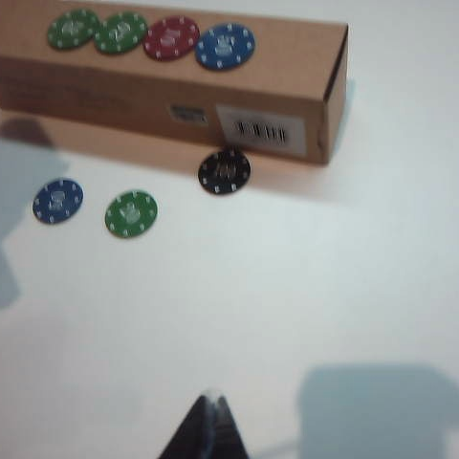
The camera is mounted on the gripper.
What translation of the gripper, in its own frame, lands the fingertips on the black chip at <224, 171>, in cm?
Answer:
1.6 cm to the left, 4.9 cm down, 23.0 cm forward.
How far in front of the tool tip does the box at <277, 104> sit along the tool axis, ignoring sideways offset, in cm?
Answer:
20.4 cm.
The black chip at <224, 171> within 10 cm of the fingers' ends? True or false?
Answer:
False.
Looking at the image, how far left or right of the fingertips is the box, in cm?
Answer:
2.0 cm to the right.
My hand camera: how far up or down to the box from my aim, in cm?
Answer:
0.7 cm up.
